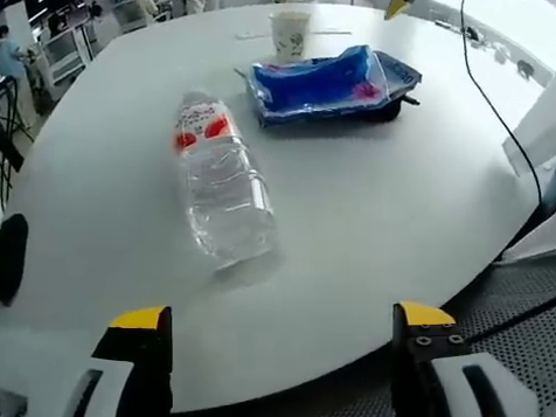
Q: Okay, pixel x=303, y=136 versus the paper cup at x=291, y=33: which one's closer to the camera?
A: Pixel x=303, y=136
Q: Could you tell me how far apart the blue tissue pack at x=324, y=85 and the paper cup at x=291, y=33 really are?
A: 15.8 centimetres
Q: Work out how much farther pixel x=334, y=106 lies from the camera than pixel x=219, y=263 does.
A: 6.0 centimetres
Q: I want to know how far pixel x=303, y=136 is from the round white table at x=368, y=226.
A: 11.3 centimetres
